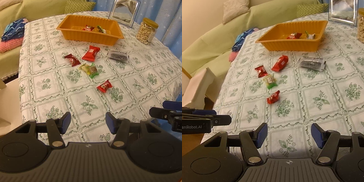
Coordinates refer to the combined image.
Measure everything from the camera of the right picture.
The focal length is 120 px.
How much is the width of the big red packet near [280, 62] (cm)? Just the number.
3.2
